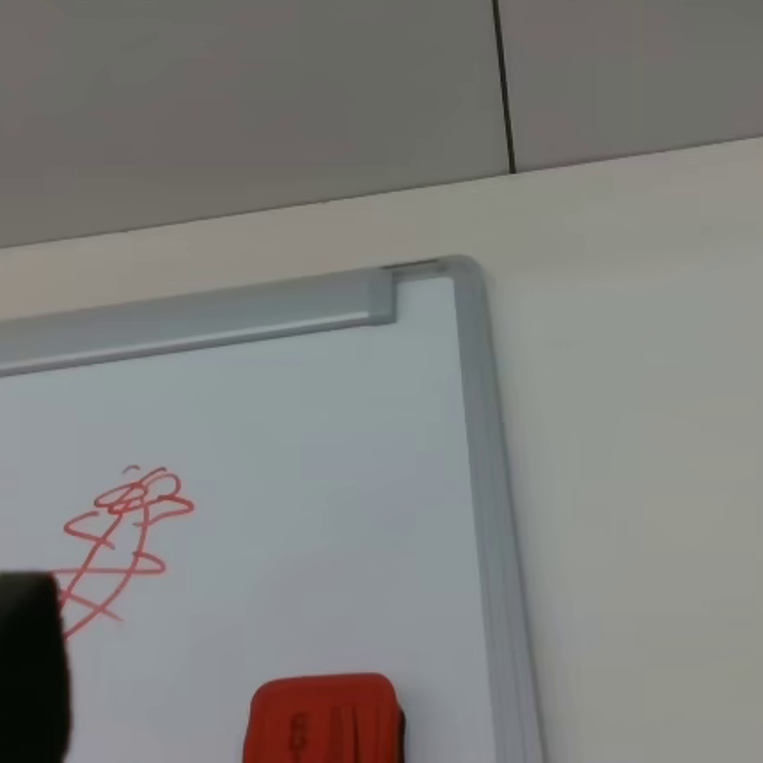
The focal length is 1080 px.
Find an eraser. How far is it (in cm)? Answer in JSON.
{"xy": [330, 717], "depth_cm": 40.2}
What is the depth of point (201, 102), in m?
0.661
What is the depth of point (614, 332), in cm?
56.3
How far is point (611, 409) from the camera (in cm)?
52.3
